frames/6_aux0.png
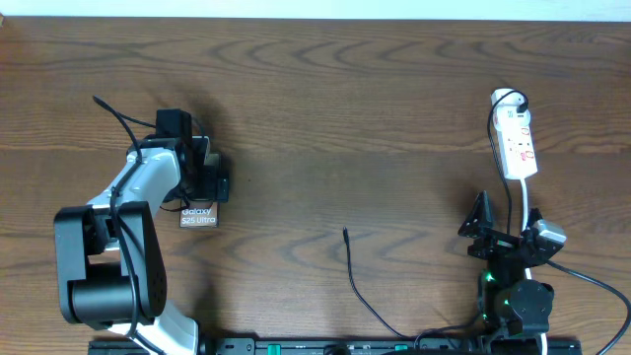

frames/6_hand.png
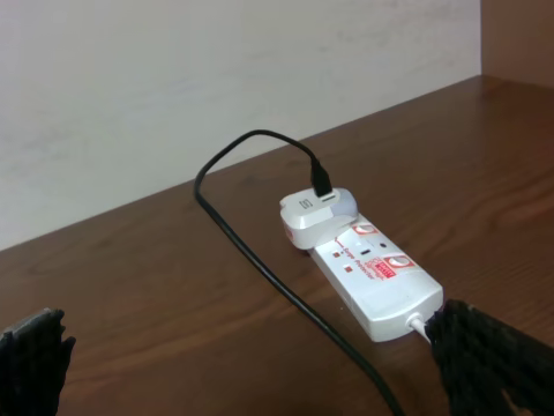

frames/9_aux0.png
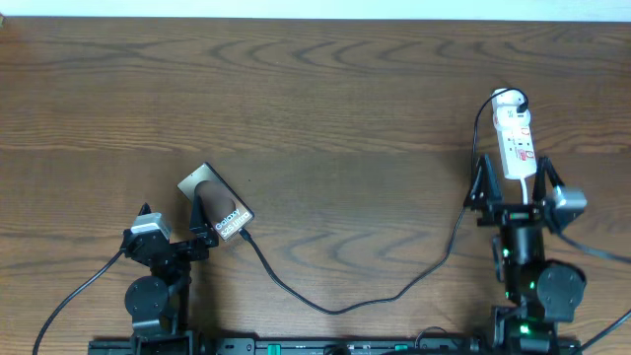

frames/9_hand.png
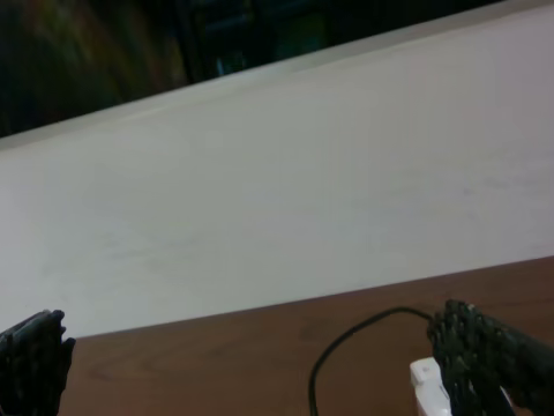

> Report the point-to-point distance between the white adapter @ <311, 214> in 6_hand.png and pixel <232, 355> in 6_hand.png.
5.5 in.
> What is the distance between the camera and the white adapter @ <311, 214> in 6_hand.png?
13.7 in.
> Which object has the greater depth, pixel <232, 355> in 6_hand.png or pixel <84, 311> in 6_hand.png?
Pixel <84, 311> in 6_hand.png.
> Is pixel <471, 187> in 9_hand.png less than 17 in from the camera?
No.
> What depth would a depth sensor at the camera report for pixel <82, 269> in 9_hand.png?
24.1 in.
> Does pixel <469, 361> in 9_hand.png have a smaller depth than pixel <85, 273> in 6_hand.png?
Yes.
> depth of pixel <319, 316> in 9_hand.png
22.8 in.
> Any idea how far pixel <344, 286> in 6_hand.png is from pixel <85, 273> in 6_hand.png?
12.8 in.
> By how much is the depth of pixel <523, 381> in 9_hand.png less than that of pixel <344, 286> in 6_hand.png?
9.4 in.
